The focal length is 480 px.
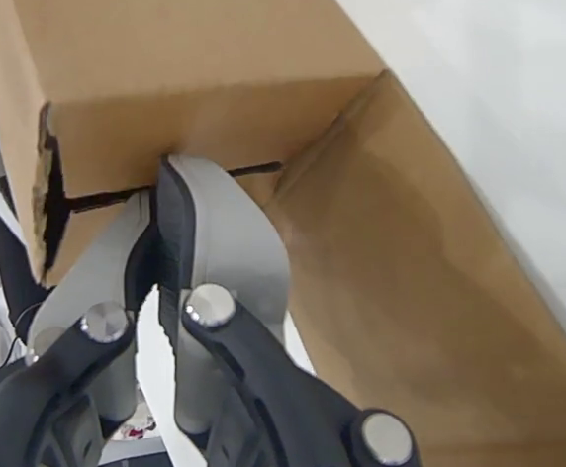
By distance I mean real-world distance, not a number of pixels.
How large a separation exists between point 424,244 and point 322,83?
0.043 metres

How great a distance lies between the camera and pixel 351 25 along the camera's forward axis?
0.116 meters

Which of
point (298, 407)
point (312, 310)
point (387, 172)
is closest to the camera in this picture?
point (298, 407)

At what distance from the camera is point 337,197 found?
0.430ft

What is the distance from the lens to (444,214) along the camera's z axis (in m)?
0.108

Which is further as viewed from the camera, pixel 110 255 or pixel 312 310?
pixel 312 310

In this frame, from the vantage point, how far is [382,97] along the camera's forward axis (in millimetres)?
113

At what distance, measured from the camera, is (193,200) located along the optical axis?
9.3 centimetres

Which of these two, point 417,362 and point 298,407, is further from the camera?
point 417,362

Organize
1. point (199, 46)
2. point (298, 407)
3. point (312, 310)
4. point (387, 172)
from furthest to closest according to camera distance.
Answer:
point (312, 310) > point (387, 172) > point (199, 46) > point (298, 407)

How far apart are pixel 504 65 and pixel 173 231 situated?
72 mm

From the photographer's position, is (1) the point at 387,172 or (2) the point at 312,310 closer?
(1) the point at 387,172

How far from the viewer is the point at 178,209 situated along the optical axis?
9.8 centimetres

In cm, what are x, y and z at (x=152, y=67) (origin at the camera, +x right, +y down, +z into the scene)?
(-2.5, -3.2, 8.6)

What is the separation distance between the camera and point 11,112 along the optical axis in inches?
3.62

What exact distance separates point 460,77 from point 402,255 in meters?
0.042

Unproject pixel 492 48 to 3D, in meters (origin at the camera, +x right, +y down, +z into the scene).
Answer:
(0.039, -0.035, 0.094)

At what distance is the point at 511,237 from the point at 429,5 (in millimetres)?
50

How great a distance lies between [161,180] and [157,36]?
0.032m

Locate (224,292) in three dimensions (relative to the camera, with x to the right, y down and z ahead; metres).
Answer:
(-0.010, 0.010, 0.085)

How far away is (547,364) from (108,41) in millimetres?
104

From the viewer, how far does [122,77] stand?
0.081 metres

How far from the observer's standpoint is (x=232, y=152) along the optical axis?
0.381 ft
